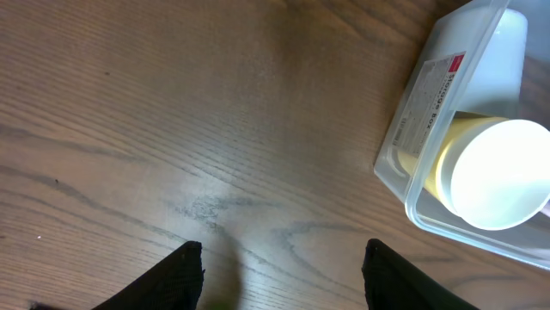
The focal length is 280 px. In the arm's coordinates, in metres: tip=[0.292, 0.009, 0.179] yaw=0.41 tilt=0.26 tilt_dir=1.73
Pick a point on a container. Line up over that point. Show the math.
Container: at (478, 57)
Going straight down, the gripper lands at: (263, 150)
Error right in the picture ≈ 0.136 m
Error up in the picture ≈ 0.078 m
Picture right, in the arm's axes = (cos(yaw), sin(yaw)) = (cos(0.41), sin(0.41)) = (0.917, 0.399)
Picture up, in the arm's axes = (-sin(yaw), cos(yaw)) = (-0.399, 0.917)
Move = error right · picture right + error up · picture up = 0.136 · (0.917, 0.399) + 0.078 · (-0.399, 0.917) = (0.094, 0.126) m
Target = tip + move = (0.292, 0.009) + (0.094, 0.126) = (0.386, 0.135) m
Distance to move = √(0.094² + 0.126²) = 0.157 m
Lined up to begin with (within 0.02 m)? 0.157 ≥ 0.02, so no
